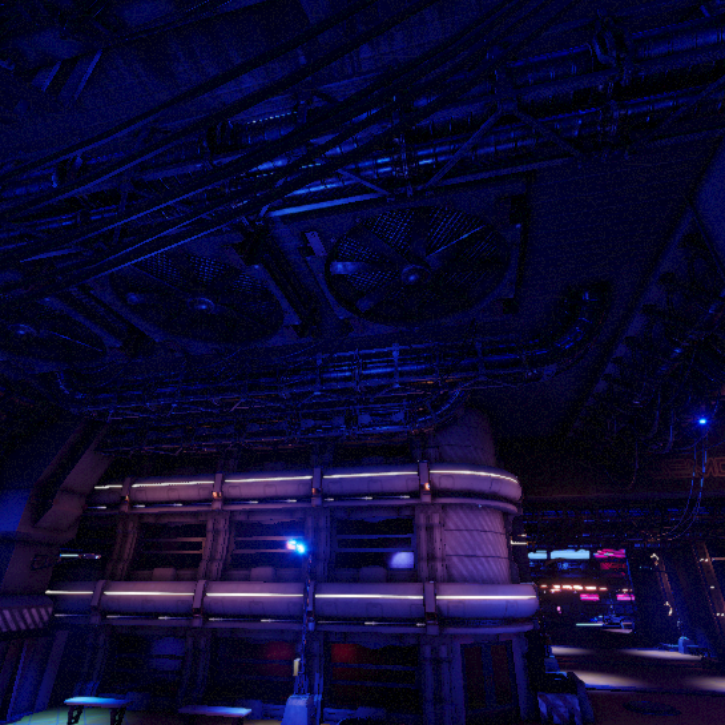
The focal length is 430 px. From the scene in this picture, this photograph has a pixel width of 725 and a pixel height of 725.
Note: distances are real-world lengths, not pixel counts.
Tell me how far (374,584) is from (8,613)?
14646 millimetres

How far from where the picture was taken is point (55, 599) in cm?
1980

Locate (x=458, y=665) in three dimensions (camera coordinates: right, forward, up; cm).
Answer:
(362, 1588, -1137)

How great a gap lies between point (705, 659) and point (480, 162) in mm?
36215

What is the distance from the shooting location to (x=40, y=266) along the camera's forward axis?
1176 cm

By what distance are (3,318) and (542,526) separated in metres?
30.2

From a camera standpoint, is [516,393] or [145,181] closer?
[145,181]

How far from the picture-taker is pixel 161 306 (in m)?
13.1

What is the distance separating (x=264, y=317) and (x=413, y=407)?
7057 mm

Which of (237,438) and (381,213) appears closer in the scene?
(381,213)

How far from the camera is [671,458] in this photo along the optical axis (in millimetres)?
23915

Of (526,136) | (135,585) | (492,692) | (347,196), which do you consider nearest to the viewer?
(526,136)

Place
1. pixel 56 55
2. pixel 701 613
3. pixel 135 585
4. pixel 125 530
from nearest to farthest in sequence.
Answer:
1. pixel 56 55
2. pixel 135 585
3. pixel 125 530
4. pixel 701 613

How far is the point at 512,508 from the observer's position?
63.3ft

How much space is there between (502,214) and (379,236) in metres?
2.87

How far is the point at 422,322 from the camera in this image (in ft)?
41.9

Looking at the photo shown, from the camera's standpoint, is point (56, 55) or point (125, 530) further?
point (125, 530)

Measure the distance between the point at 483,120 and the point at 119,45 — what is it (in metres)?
6.37

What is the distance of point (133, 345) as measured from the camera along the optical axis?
1488 cm

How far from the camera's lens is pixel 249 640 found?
59.2 ft

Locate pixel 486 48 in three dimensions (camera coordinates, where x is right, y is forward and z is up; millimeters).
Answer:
(627, 2129, 1583)

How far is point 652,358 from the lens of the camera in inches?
587

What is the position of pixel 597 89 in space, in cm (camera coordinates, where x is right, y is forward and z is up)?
(283, 503, 327)
